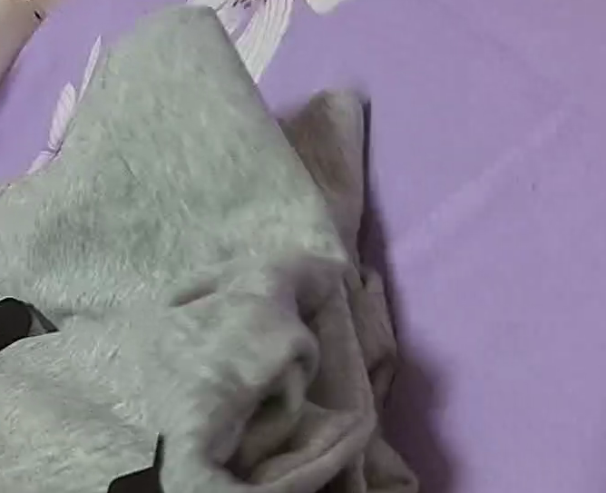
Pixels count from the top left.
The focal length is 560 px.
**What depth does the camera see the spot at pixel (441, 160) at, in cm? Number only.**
14.7

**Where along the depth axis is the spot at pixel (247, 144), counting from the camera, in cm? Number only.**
15.2

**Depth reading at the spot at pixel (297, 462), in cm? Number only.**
9.2

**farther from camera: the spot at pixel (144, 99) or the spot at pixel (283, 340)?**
spot at pixel (144, 99)

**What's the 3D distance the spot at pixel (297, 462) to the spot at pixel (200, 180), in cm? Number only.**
9.3

